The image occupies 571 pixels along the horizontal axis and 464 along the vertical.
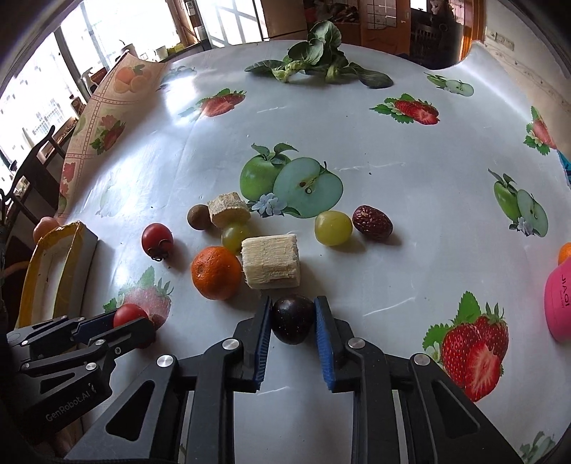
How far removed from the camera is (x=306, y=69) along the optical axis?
10.24 inches

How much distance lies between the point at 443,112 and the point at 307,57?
213mm

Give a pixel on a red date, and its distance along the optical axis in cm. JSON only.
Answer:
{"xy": [372, 222], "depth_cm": 14.1}

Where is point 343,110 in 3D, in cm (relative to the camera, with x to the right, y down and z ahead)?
(6.0, -15.6, 21.5)

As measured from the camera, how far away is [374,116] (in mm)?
206

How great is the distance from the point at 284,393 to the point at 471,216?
7.72 inches

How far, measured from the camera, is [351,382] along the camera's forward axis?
0.211 ft

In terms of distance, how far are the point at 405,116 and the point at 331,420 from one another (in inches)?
11.72

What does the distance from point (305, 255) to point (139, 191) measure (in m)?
0.222

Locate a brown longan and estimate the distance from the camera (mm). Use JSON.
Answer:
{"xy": [199, 216], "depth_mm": 167}

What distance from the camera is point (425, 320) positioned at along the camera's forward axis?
0.114 meters

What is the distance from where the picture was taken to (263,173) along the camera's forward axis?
0.190m

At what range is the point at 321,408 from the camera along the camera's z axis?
0.100m

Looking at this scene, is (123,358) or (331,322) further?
(123,358)

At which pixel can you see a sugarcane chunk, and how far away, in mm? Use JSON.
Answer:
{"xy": [270, 262], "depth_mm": 125}

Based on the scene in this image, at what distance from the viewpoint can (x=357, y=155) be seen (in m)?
0.187

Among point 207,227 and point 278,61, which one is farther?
point 278,61

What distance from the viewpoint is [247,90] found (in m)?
0.248

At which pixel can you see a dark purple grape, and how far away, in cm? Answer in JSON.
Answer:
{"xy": [293, 327], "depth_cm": 11.3}

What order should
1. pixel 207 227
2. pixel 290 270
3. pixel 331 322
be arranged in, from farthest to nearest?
pixel 207 227 > pixel 290 270 > pixel 331 322

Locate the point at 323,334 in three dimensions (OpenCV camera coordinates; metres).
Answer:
(0.014, 0.040, 0.092)

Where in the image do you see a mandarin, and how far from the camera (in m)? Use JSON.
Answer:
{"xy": [216, 273], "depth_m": 0.129}
